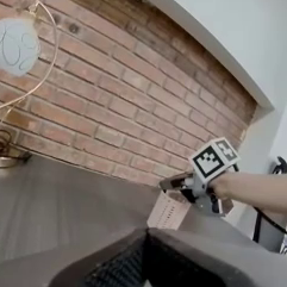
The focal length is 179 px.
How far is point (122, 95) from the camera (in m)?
0.65
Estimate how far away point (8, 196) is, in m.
0.30
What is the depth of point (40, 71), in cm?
51.7
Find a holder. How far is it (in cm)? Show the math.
Pixel: (168, 211)
Edges: (153, 205), (182, 220)
Size in pixels = sqrt((182 - 153)^2 + (220 - 205)^2) = 33 px
Actual size ≈ 8.4 cm
Depth = focal length * actual size / size in pixels = 179 * 8.4 / 33 = 45.6 cm
